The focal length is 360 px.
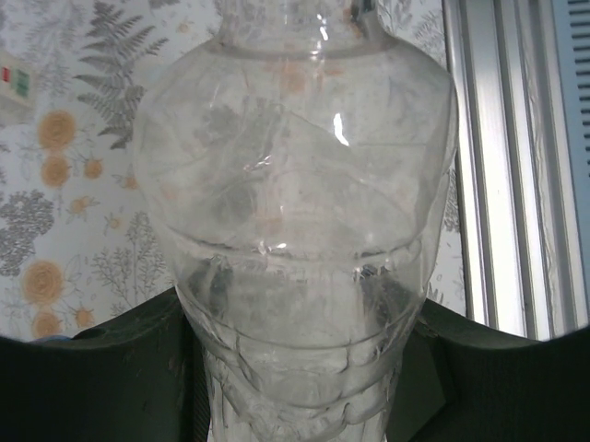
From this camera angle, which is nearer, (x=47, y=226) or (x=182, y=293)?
(x=182, y=293)

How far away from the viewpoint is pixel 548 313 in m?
0.290

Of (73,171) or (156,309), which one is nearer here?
(156,309)

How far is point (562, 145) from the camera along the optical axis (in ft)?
0.990

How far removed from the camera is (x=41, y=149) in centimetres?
34.8

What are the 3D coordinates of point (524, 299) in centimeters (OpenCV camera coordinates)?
(19.1, 6.4, 29.3)

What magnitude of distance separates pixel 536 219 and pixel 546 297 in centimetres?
6.4

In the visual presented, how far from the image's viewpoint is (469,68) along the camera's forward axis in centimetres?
31.6

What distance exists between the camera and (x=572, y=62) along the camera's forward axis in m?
0.307

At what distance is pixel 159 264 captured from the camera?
1.066 feet

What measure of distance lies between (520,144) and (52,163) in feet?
1.407

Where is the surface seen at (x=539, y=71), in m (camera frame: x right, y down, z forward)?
(0.215, -0.131, 0.310)

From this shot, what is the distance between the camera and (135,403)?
67 mm

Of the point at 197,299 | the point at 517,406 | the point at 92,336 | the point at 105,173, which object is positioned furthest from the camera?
the point at 105,173

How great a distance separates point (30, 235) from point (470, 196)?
403 mm

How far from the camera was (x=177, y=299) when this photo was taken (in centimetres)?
10.1

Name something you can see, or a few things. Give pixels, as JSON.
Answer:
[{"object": "plain bottle", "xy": [295, 231]}]

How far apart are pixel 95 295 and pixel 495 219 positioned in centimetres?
35.9
